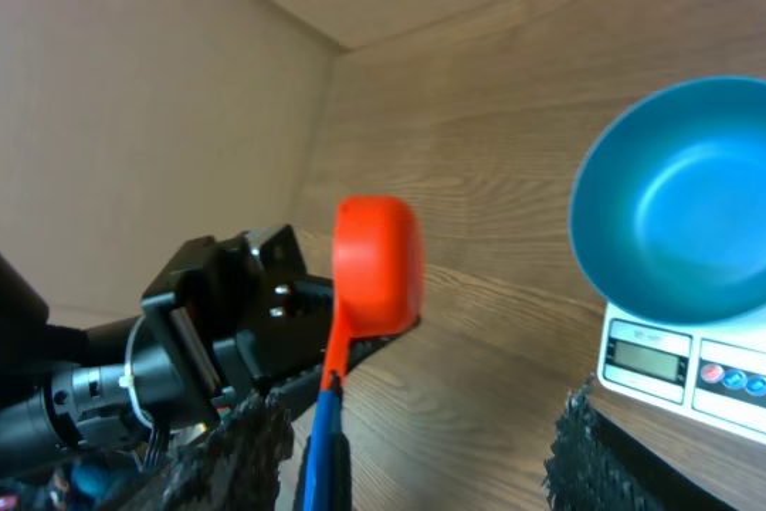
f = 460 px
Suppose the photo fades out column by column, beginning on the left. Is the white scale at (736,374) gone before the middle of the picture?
no
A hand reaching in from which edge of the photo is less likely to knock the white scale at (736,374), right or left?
left
